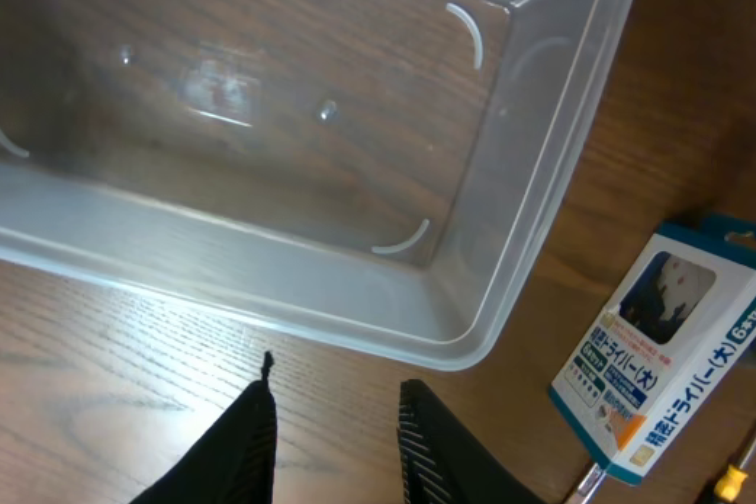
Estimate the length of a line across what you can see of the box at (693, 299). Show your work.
Physical span ~ 14.7 cm
Opposite edges: (582, 438), (754, 224)
Apparent span = sqrt((754 - 582)**2 + (438 - 224)**2) = 275 px
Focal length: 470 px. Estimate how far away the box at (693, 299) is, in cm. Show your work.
Distance from the camera = focal length * physical span / apparent span = 470 * 14.7 / 275 = 25.1 cm
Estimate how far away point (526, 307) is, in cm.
30.1
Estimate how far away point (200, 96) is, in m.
0.27
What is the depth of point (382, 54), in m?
0.27
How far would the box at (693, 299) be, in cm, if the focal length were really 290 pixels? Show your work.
Distance from the camera = focal length * physical span / apparent span = 290 * 14.7 / 275 = 15.5 cm
